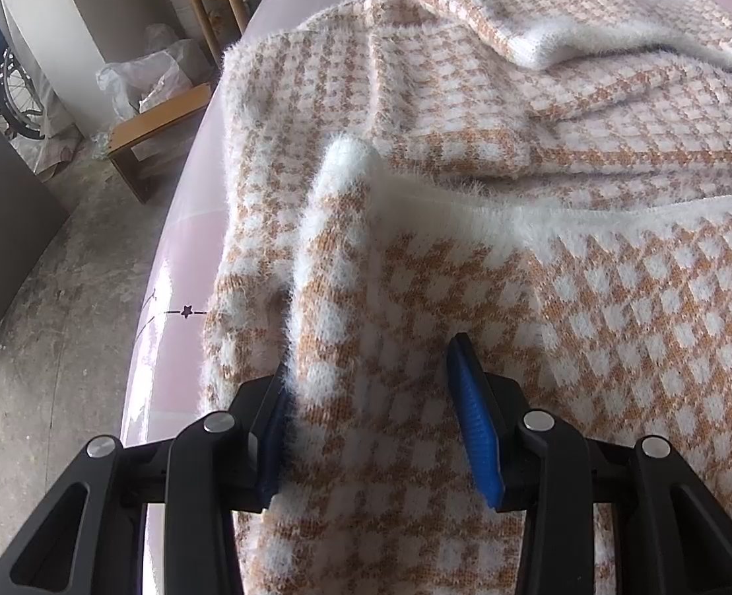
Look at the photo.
[request] distance from camera to point 371,491 (m)? Just the number.
[reply] 0.101
[request] Between point 232,52 and point 123,273, what's closest to the camera?
[reply] point 232,52
[request] Is point 526,131 at less than 0.07 m from the camera? Reply YES or NO.
[reply] NO
[request] Compare point 55,177 with point 324,170: which one is closer to the camera?
[reply] point 324,170
[request] Need depth of point 289,454 from the camera. (Unit: m) Just the number.
[reply] 0.092
[request] What's the straight distance from point 324,170 over to point 232,52 (m)? Just the number.
[reply] 0.159
